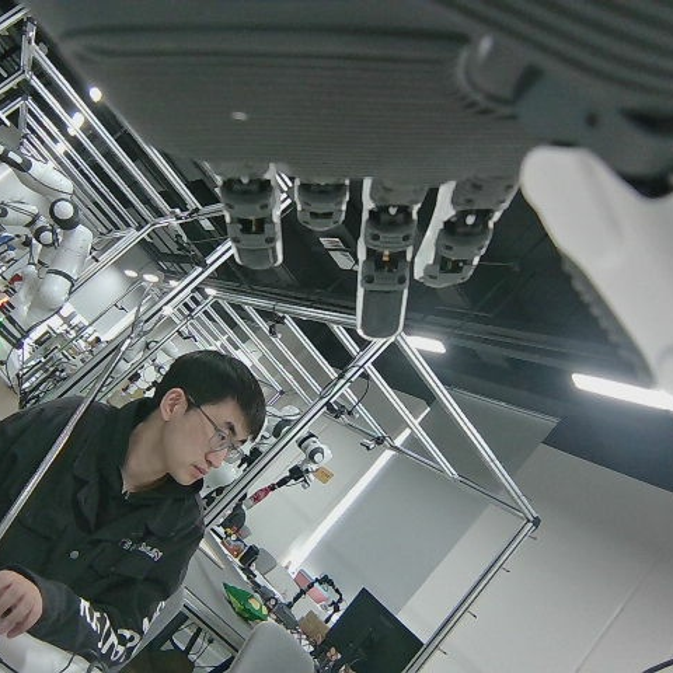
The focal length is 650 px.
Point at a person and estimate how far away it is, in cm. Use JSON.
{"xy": [114, 519], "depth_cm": 122.0}
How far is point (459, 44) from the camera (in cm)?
7.4
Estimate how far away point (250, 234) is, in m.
0.204
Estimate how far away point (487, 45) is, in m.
0.072
